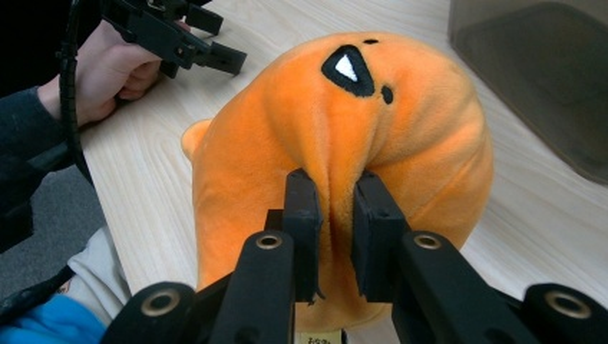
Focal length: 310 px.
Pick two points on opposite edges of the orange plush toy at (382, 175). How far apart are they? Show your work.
Real size ≈ 11.1 cm
Endpoints: (194, 197), (491, 163)
Size in the image = √((491 − 194)² + (197 − 163)²) = 299 px
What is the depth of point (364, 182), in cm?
8.9
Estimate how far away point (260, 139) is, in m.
0.104
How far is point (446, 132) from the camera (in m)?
0.095
